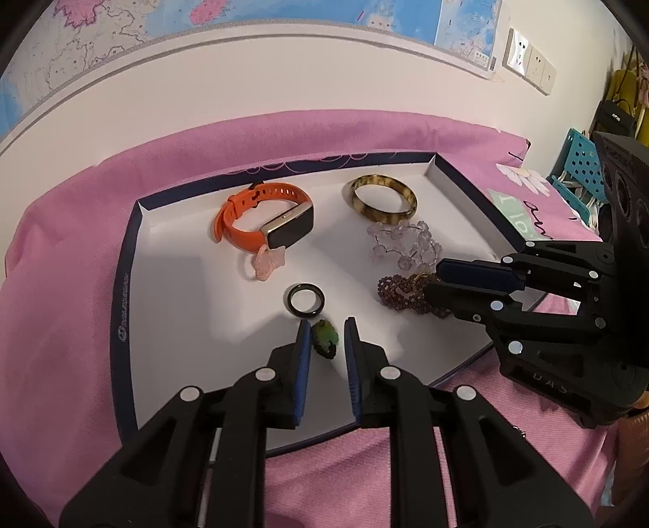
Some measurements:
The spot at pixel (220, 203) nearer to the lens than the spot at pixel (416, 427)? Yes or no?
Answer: No
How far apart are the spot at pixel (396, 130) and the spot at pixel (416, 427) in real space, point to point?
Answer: It comes to 13.0 inches.
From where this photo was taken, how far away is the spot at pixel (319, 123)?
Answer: 9.9 inches from the camera.
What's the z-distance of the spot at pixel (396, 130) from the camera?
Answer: About 11.3 inches.
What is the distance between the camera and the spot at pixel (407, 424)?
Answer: The spot at pixel (407, 424) sits about 2.2 inches away.
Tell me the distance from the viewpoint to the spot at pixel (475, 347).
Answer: Estimated at 5.4 inches.
